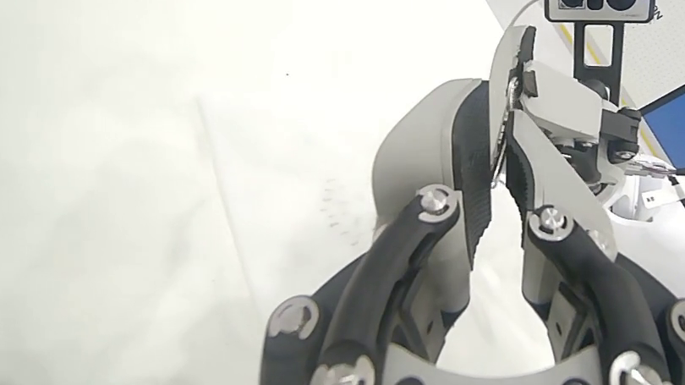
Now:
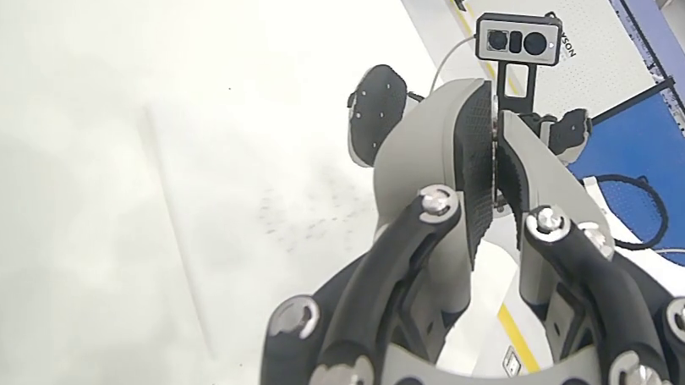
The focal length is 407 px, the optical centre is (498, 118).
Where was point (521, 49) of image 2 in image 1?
[603, 4]
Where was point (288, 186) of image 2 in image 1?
[351, 175]
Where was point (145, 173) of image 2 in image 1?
[198, 167]
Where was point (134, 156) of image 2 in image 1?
[187, 150]
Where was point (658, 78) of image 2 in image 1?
out of view
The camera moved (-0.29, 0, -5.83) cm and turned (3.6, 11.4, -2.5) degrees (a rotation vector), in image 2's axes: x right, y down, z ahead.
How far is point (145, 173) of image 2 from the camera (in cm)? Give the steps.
Same point in image 1: (198, 167)
Lens distortion: too large to triangulate
Depth by eye ~ 28.4 cm
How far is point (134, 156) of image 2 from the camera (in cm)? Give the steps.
Same point in image 1: (187, 150)
Lens distortion: too large to triangulate
Depth by eye ~ 28.2 cm
